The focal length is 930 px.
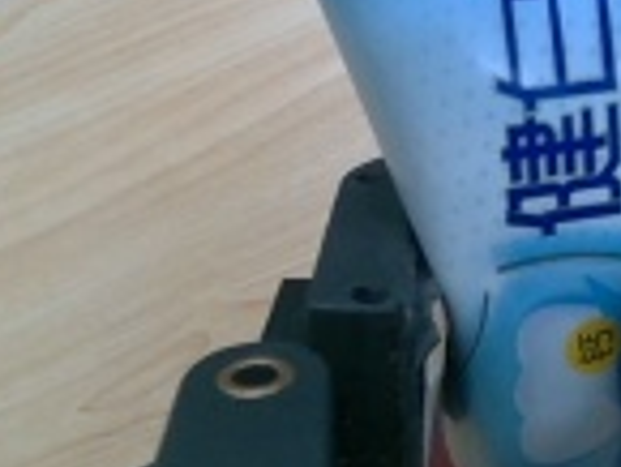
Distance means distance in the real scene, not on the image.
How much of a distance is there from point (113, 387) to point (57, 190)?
77 millimetres

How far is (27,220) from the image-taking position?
29.7 cm

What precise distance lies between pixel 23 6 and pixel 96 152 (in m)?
0.09

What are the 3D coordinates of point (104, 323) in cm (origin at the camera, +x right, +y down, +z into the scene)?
(-5.5, 2.4, 26.8)

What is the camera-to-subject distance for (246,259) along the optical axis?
10.82 inches

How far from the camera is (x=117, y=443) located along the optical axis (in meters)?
0.24

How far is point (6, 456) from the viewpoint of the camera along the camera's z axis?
248mm

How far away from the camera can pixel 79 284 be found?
10.96 inches

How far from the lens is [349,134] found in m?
0.30

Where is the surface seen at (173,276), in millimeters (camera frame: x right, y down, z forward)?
(-38, 12, 275)

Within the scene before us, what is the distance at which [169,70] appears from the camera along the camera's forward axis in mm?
331

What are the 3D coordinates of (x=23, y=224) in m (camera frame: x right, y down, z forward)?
(-0.085, -0.003, 0.296)

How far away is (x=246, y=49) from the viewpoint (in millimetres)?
332

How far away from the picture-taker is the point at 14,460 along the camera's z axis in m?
0.25
